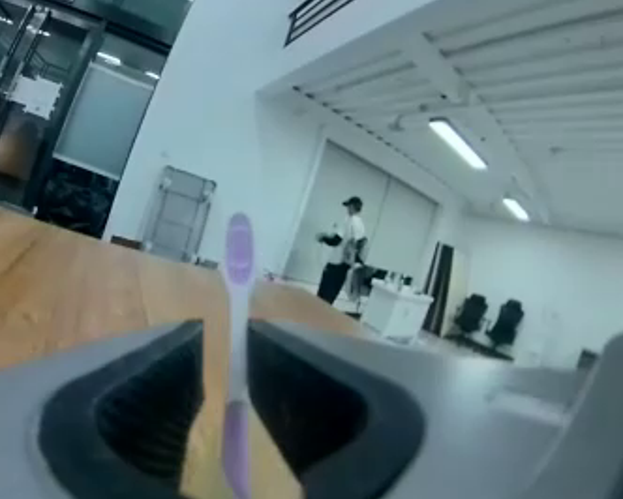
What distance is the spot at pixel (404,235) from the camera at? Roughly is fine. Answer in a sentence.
It's 4.6 metres away.
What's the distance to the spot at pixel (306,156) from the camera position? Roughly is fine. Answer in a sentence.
It's 3.1 metres away.
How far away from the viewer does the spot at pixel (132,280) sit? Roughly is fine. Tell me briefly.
Roughly 0.4 metres.
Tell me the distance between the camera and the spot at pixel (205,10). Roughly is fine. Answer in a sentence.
It's roughly 2.1 metres from the lens.
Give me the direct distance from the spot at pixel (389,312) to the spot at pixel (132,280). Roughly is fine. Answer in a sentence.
I get 3.5 metres.
